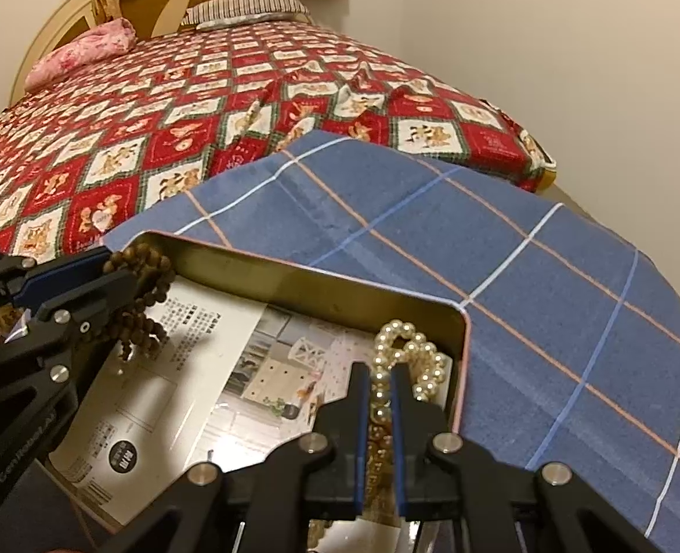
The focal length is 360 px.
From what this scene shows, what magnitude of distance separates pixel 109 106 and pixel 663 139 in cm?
153.5

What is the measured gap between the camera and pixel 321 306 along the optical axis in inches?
7.80

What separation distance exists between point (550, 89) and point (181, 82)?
1.33m

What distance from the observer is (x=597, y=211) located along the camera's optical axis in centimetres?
109.8

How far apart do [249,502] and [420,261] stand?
8.08 inches

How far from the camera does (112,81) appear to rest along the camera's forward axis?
0.80 meters

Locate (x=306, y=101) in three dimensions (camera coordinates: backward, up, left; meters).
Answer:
(-0.432, 0.231, 0.049)

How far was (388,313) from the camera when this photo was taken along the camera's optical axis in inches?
7.11

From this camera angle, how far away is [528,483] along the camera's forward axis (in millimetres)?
62

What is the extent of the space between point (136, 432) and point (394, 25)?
2577 mm

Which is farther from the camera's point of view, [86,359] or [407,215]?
[407,215]

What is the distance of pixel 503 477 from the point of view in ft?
0.20

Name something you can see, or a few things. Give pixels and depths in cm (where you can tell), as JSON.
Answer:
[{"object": "pink floral pillow", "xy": [84, 50]}, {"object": "white pearl necklace", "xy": [412, 355]}, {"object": "printed magazine page", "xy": [200, 370], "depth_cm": 18.7}]

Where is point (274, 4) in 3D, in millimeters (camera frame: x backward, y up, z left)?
(-1389, 1366, 371)

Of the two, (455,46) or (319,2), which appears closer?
(455,46)

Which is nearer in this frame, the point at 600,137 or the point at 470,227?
the point at 470,227

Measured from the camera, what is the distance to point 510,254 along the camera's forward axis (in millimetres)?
247

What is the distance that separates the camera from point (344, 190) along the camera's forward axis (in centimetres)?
28.2
